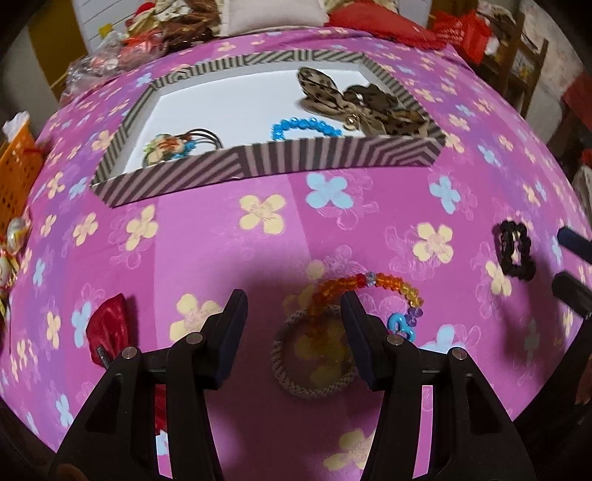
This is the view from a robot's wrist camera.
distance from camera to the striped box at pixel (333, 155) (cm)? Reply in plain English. It's about 16.7 centimeters away.
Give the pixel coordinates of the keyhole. The camera can't see the keyhole from here.
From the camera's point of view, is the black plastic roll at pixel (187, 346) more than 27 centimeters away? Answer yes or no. I don't see any black plastic roll in this image.
